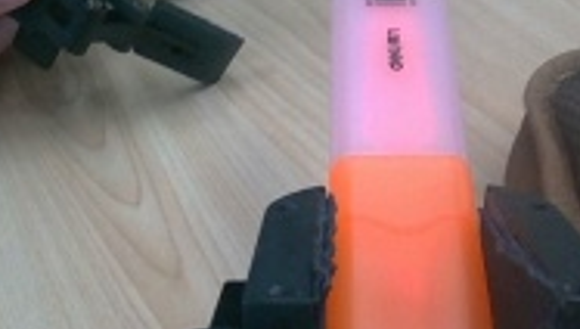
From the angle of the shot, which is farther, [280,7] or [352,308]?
[280,7]

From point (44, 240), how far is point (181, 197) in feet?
0.162

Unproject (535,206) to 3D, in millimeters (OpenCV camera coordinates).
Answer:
(35, 6, 94)

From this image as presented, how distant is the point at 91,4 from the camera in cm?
23.9

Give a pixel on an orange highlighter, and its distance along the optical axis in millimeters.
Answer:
[401, 206], 98 millimeters

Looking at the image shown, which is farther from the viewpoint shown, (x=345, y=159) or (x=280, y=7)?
(x=280, y=7)

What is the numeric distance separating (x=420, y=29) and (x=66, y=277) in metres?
0.151

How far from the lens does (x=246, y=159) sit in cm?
25.8

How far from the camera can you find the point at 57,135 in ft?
0.941

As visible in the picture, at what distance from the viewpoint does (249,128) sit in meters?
0.271

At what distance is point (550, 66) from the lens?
0.662 ft

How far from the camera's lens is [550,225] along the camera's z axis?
0.087m

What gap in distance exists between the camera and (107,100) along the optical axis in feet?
0.979

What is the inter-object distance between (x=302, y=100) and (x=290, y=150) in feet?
0.097

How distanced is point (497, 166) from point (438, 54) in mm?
116

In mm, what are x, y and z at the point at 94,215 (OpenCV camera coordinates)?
(-70, 19, 249)

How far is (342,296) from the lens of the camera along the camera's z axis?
3.52 inches

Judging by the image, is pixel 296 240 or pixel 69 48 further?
pixel 69 48
